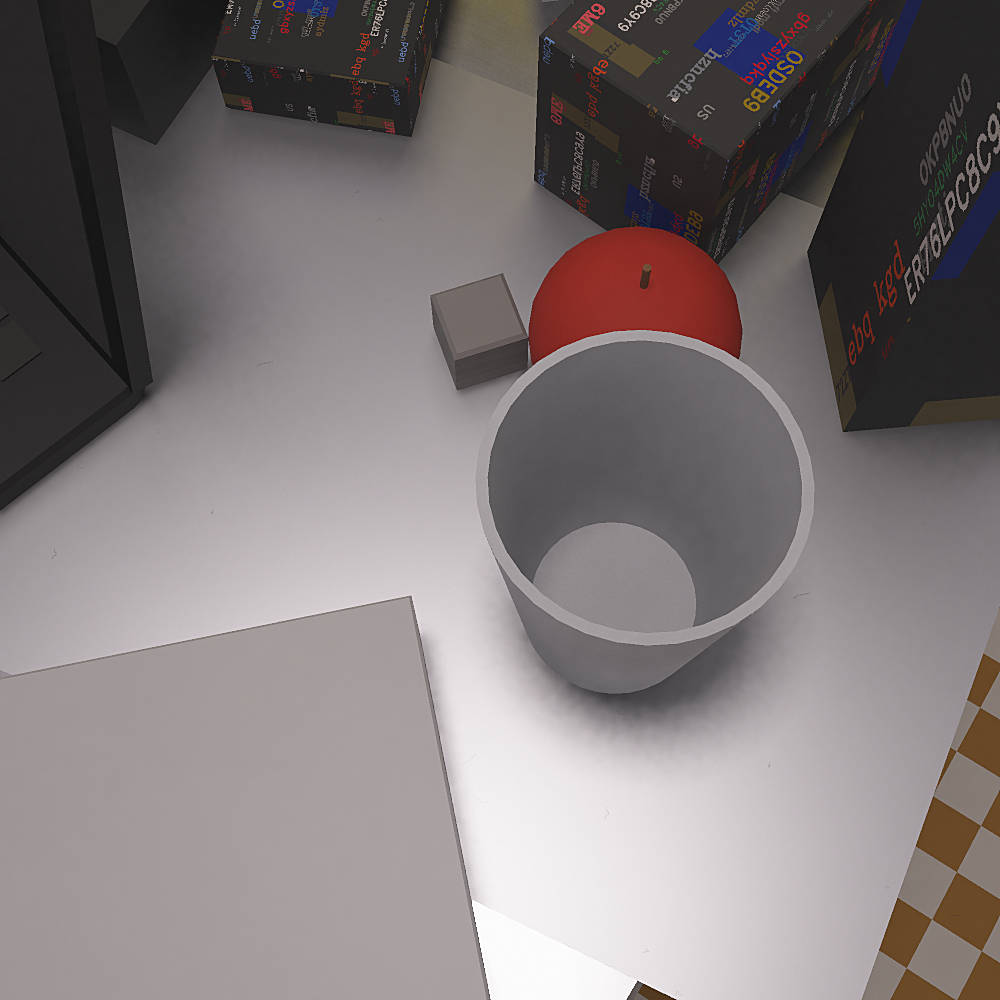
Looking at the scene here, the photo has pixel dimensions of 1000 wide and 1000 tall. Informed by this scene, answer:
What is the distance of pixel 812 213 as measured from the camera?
19.05 inches

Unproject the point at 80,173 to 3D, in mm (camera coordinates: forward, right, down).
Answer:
(361, -111, -86)

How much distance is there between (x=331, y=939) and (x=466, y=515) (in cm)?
14.4

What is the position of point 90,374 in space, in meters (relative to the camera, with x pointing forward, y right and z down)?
(0.449, -0.134, -0.041)

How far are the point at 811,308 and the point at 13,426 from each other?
0.269m

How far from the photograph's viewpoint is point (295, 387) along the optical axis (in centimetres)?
46.0

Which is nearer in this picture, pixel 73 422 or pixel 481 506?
pixel 481 506

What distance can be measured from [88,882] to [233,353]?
0.184 m

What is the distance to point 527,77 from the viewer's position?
50.5 centimetres

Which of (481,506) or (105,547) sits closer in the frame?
(481,506)

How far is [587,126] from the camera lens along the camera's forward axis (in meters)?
0.437

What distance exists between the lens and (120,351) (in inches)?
16.94

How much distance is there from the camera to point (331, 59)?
472mm

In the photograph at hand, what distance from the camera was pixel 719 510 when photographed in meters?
0.394

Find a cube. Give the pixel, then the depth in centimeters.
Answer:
(480, 331), 44.0 centimeters

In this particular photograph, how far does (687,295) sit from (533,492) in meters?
0.075

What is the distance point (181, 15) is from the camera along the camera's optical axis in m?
0.472

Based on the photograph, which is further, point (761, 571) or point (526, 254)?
point (526, 254)
